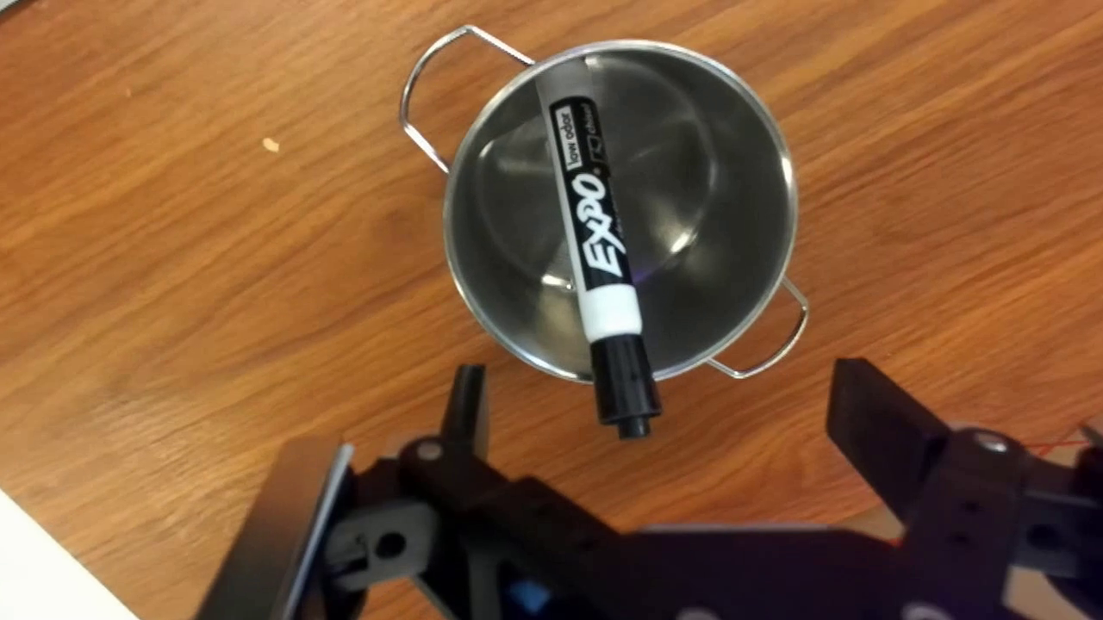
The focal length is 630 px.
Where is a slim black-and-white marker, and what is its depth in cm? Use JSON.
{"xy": [630, 406], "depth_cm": 15.4}
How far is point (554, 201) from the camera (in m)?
0.220
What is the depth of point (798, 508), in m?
0.285
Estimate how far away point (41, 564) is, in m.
0.278
